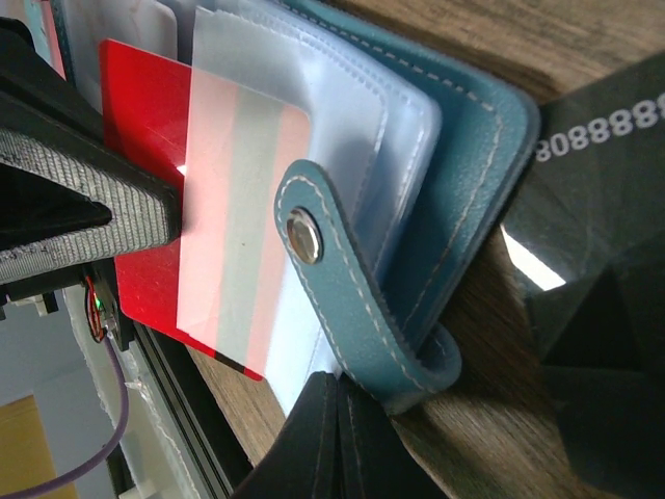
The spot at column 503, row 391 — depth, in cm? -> 6.7 centimeters.
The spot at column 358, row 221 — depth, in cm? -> 6.9 centimeters.
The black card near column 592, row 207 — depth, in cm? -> 5.0 centimeters.
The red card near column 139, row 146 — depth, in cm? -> 9.9 centimeters.
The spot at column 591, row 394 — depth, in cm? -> 5.6 centimeters.
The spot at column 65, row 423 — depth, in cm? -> 298.7 centimeters.
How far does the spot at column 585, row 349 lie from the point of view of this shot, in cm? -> 5.5 centimeters.
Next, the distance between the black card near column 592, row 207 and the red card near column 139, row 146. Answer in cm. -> 9.5 centimeters.
